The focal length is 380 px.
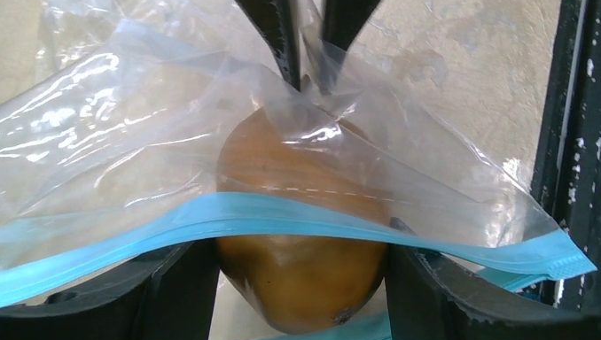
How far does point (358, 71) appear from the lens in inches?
8.02

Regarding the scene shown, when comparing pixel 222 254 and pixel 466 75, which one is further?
pixel 466 75

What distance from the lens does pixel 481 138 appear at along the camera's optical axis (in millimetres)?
186

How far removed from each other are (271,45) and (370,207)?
62 mm

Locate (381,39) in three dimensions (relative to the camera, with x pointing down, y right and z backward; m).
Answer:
(-0.074, 0.046, -0.212)

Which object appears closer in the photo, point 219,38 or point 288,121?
point 288,121

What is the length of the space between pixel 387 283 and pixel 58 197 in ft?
0.56

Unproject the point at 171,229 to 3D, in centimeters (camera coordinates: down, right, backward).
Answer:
(1.6, -3.4, -10.3)

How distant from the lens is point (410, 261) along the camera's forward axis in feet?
0.33

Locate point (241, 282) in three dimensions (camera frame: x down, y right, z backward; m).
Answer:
(0.035, -0.018, -0.121)

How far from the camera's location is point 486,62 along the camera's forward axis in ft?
0.65

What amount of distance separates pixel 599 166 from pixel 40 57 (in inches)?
12.52

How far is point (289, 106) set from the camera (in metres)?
0.14

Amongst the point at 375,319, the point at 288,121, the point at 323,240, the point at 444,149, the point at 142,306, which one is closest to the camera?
the point at 142,306

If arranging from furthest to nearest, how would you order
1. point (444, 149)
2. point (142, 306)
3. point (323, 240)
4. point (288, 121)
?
point (444, 149)
point (288, 121)
point (323, 240)
point (142, 306)

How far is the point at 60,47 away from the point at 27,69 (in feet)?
0.08

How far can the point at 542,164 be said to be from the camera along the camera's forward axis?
0.582 feet

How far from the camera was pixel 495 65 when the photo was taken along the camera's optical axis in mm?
197

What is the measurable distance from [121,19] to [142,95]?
2.43 inches

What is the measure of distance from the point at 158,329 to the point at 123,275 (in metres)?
0.01

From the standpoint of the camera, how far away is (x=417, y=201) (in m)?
0.17

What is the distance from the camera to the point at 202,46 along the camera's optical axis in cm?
22.4

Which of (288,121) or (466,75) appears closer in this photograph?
(288,121)
